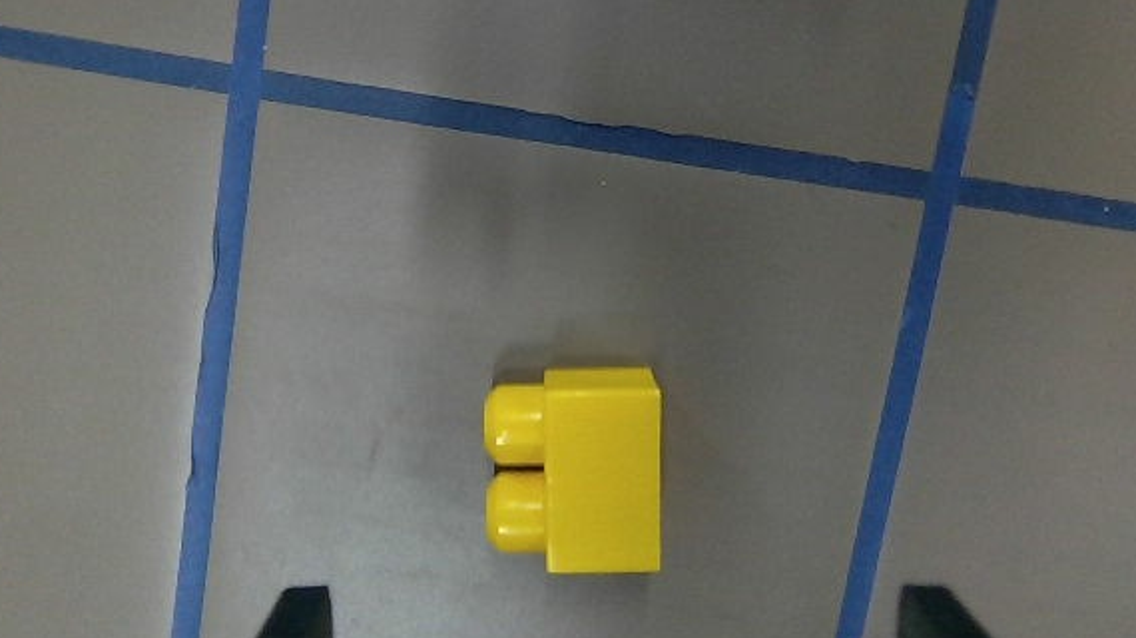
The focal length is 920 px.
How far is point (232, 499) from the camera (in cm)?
32.5
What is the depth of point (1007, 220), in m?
0.316
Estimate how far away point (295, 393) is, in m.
0.320
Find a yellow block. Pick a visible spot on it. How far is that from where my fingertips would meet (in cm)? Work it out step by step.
Where the fingertips would meet: pixel (621, 602), depth ≈ 16.0 cm
Yellow block: pixel (572, 435), depth ≈ 29.3 cm
Forward = object depth - fingertip depth = 29.3 - 16.0 = 13.3 cm
Right of the fingertips ≈ -0.5 cm
Down from the fingertips ≈ -0.5 cm
Straight-line distance = sqrt(forward^2 + right^2 + down^2) = sqrt(13.3^2 + (-0.5)^2 + (-0.5)^2) = 13.3 cm
